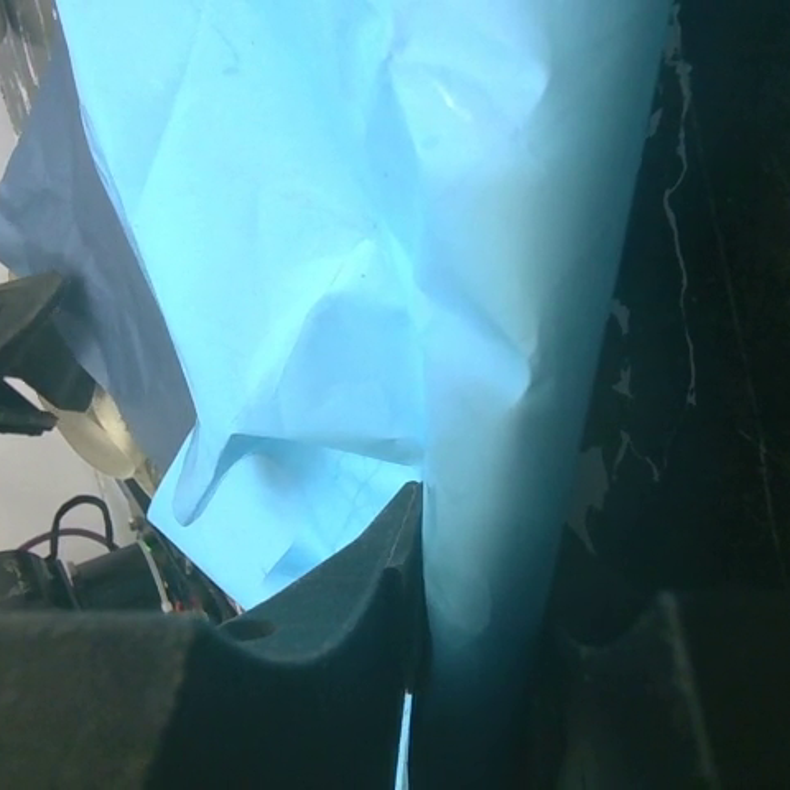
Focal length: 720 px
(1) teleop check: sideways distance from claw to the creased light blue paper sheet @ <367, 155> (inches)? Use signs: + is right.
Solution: -0.4
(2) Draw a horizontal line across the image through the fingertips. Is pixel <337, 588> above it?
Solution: no
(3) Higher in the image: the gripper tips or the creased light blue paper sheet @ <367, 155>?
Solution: the creased light blue paper sheet @ <367, 155>
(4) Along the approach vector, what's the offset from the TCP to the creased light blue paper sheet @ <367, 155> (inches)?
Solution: 1.5
